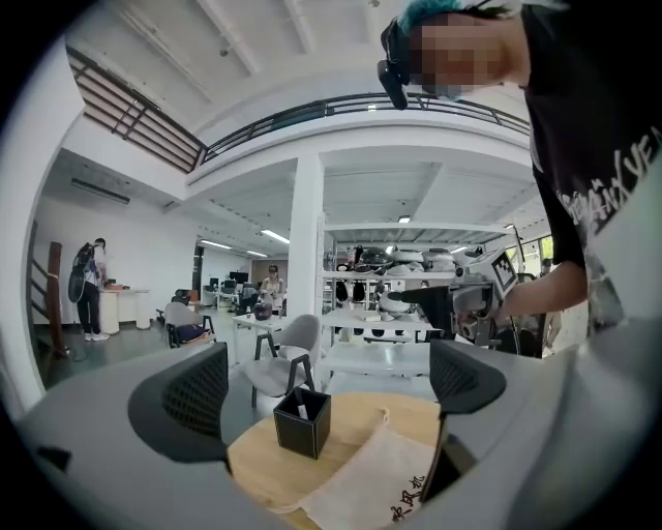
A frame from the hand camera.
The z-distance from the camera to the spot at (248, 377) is 82 cm.
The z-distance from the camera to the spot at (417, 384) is 146 cm.
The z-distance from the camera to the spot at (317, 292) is 137 cm.
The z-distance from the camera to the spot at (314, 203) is 136 cm.
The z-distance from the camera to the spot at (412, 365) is 122 cm.
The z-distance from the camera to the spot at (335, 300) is 192 cm.
